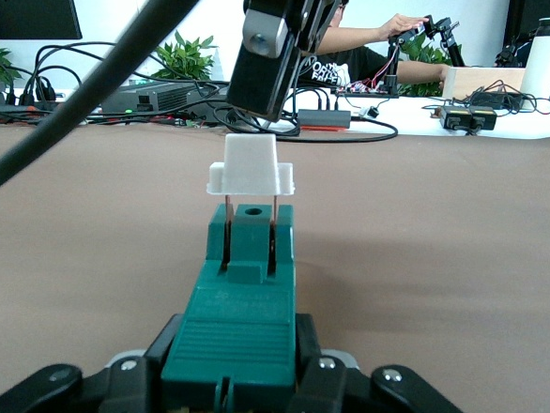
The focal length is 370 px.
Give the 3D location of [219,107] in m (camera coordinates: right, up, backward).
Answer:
(-0.098, 0.174, -0.642)

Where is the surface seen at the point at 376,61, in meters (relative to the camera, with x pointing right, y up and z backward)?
(0.489, 0.697, -1.759)

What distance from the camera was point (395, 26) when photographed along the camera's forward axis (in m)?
1.230

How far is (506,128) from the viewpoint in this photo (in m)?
0.714

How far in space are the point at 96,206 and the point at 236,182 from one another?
0.200 meters

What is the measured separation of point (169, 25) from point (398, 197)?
0.293m

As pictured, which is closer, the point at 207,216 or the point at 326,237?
the point at 326,237

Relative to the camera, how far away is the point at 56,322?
17.8 cm

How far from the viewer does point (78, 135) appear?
0.568 meters

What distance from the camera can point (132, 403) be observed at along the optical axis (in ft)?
0.290

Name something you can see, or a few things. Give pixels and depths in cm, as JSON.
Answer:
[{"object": "small white block", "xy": [249, 166], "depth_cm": 17.1}]

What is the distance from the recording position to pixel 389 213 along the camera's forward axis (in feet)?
1.010

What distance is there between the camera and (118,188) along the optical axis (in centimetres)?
35.5

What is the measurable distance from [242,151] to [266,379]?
9.9 centimetres

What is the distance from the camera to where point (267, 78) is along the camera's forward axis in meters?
0.202

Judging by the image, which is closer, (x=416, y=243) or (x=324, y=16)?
(x=324, y=16)

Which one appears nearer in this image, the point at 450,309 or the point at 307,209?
the point at 450,309

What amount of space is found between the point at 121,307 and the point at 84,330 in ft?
0.070
